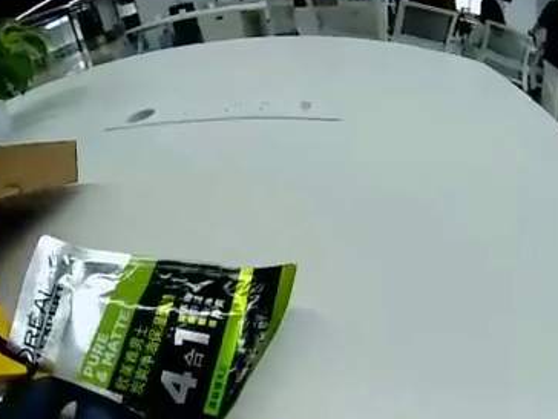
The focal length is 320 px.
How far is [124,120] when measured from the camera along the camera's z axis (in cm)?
39.4

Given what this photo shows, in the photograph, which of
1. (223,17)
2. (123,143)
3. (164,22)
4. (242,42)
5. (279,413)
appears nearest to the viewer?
(279,413)

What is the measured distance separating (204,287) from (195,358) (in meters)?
0.035

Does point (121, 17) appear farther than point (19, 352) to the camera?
Yes

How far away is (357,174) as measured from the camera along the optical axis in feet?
0.816

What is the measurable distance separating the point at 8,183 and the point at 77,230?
6.9 cm

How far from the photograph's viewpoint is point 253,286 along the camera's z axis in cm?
14.4

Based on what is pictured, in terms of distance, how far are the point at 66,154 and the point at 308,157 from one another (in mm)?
207

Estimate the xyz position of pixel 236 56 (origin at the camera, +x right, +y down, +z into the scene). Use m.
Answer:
(-0.073, -0.330, 0.634)

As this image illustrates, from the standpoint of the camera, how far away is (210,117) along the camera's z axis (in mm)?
356

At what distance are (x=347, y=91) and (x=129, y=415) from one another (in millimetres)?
417

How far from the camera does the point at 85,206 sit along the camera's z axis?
0.791 ft

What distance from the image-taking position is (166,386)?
117mm

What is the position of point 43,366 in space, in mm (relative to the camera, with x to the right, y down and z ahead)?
(-121, 78, 121)

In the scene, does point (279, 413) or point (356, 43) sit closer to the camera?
point (279, 413)

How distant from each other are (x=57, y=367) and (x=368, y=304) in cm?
16.5

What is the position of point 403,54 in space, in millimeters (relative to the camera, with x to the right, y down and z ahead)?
(293, -356, 638)

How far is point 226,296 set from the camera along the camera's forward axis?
0.468 ft

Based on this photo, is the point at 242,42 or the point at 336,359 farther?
the point at 242,42

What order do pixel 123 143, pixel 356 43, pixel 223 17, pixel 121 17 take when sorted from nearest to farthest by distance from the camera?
1. pixel 123 143
2. pixel 356 43
3. pixel 223 17
4. pixel 121 17

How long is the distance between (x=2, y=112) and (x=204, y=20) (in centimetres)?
257.3

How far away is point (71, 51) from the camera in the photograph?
4.153m

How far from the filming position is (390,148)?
28.2 cm
